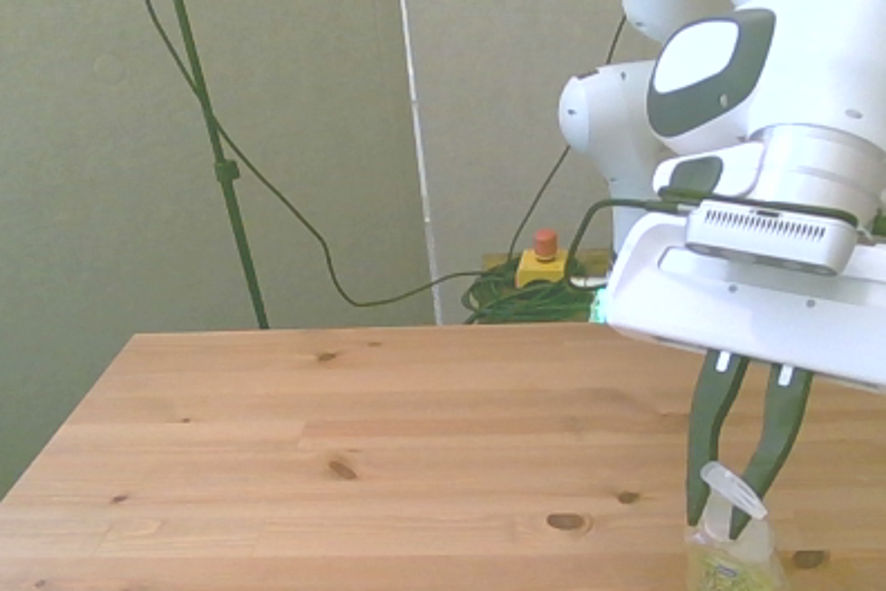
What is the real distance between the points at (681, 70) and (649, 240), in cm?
11.2
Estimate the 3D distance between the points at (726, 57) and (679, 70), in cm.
3.9
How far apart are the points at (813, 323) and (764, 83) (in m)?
0.145
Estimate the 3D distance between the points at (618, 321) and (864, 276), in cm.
14.1
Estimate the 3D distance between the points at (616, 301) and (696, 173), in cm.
8.7
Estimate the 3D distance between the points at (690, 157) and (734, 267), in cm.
11.3
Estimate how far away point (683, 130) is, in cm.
55.6
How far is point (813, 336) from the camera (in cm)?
47.7
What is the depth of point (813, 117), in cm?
47.4
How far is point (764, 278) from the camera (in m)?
0.498
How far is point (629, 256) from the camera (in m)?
0.531
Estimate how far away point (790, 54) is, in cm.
49.2
